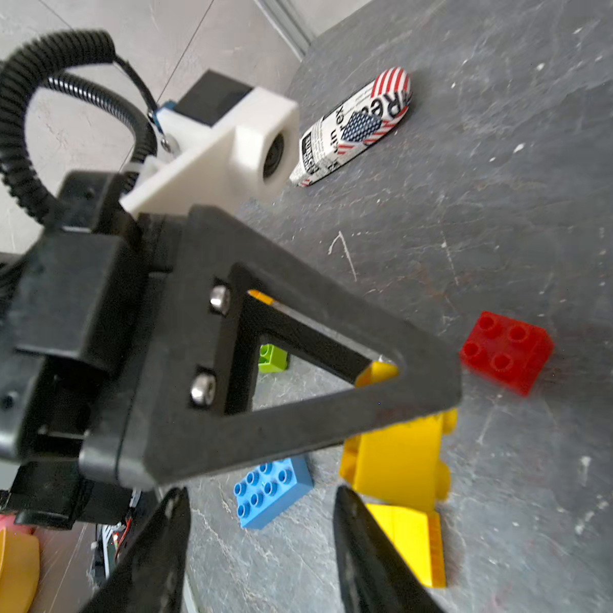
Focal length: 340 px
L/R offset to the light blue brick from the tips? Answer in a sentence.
That's 0.008 metres to the right.
